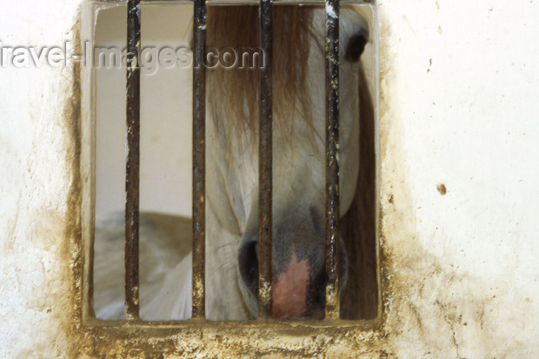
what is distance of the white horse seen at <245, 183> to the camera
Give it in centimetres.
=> From the lens, the white horse seen at <245, 183> is about 143.0 cm away.
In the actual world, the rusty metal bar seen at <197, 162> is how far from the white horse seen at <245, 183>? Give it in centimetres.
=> As the crow flies, the rusty metal bar seen at <197, 162> to the white horse seen at <245, 183> is 35.2 cm.
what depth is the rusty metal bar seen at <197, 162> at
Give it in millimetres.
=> The rusty metal bar seen at <197, 162> has a depth from the camera of 1086 mm.
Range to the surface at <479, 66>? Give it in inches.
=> In this image, the depth of the surface at <479, 66> is roughly 41.9 in.
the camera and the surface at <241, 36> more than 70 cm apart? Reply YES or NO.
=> YES
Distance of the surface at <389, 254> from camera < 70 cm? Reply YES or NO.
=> NO
